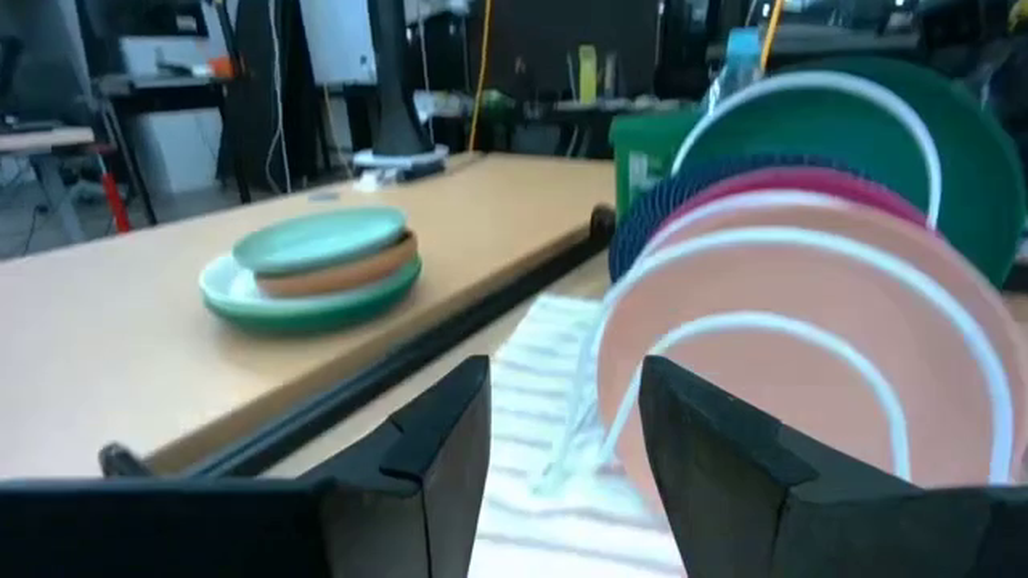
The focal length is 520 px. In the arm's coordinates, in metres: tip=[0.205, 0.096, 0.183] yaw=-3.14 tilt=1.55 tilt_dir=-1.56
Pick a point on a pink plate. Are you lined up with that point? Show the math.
Pink plate: at (803, 371)
Going straight down, the gripper lands: below the picture
Error right in the picture ≈ 0.118 m
Error up in the picture ≈ 0.116 m
Picture right, in the arm's axes = (cos(yaw), sin(yaw)) = (cos(-3.14), sin(-3.14)) = (-1.000, -0.002)
Picture up, in the arm's axes = (-sin(yaw), cos(yaw)) = (0.002, -1.000)
Move = error right × picture right + error up × picture up = 0.118 × (-1.000, -0.002) + 0.116 × (0.002, -1.000) = (-0.118, -0.116) m
New position = tip + move = (0.205, 0.096) + (-0.118, -0.116) = (0.087, -0.020) m
Distance to move = √((-0.118)² + (-0.116)²) = 0.165 m
Lined up (within 0.02 m)? 0.165 ≥ 0.02, so no
